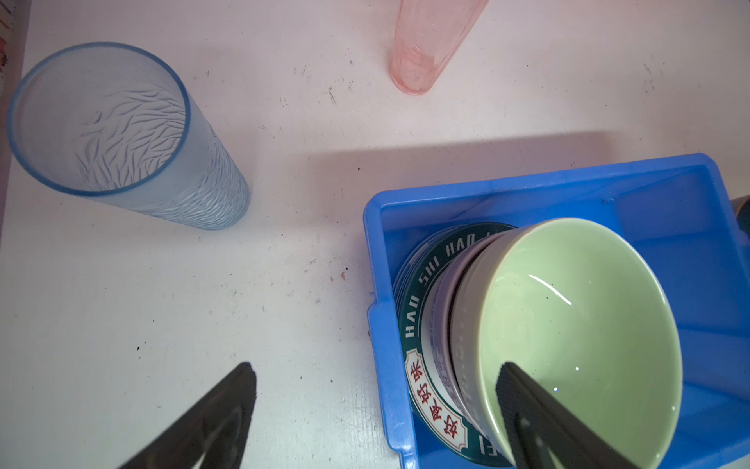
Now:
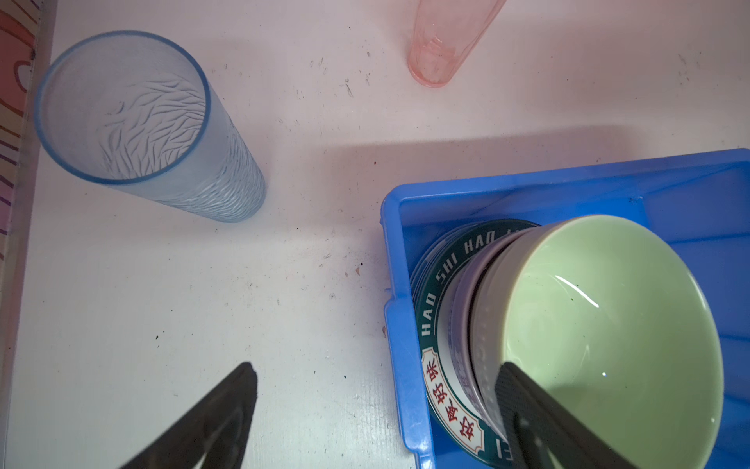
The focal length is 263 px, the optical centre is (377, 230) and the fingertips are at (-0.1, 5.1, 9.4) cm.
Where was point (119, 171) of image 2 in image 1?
[97, 182]
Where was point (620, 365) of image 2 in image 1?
[592, 360]
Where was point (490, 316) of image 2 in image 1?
[466, 316]
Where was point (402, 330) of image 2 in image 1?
[385, 333]
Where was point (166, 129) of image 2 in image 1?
[145, 138]
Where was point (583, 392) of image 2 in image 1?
[559, 386]
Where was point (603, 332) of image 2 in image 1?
[576, 329]
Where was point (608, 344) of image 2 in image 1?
[580, 340]
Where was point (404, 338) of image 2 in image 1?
[387, 340]
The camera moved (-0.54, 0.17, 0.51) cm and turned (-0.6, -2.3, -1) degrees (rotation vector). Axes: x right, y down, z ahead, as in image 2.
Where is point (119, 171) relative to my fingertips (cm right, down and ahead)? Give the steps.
Match in image 1: (97, 182)
Lens distortion: small
Without the rotation = (97, 182) rotated by (0.6, 2.3, 1) degrees = (119, 177)
Parallax in y = 177 - 171 = 6 px, too small to triangulate
Depth ≈ 17.2 cm
Right of the camera ≈ -17.0 cm
Down from the camera ≈ -3.6 cm
Offset = (right, down, depth) - fingertips = (-17.0, -3.6, 17.2) - (-0.1, 5.1, 9.4) = (-16.9, -8.7, 7.8) cm
Between the fingers? no
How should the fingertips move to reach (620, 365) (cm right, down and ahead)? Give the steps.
Match in image 1: (592, 360)
Lens distortion: small
Without the rotation = (592, 360) rotated by (0.6, 2.3, 1) degrees = (607, 365)
Parallax in x = 607 - 620 = -13 px
Pixels from centre = 607 - 377 = 230 px
Depth = (focal length * move right - pixels from centre * move ahead) / parallax = (263 * (-0.54) - 230 * 0.51) / (-13) = (-142.02 - 117.3) / (-13) = -259.32 / (-13) = 19.9 cm
Right of the camera ≈ 18.5 cm
Down from the camera ≈ 9.6 cm
Offset = (right, down, depth) - fingertips = (18.5, 9.6, 19.9) - (-0.1, 5.1, 9.4) = (18.6, 4.5, 10.5) cm
Between the fingers? no
